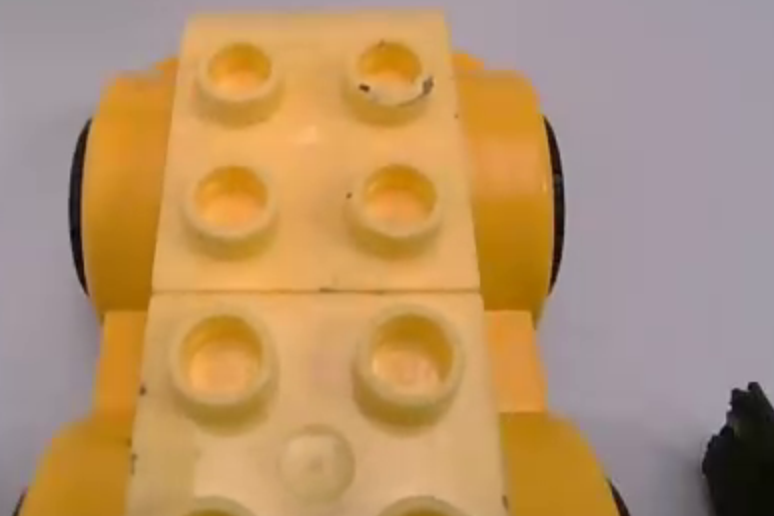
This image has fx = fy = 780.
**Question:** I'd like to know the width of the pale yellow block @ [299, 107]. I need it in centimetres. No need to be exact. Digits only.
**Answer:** 3

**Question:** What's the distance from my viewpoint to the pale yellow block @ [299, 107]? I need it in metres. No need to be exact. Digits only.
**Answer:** 0.09

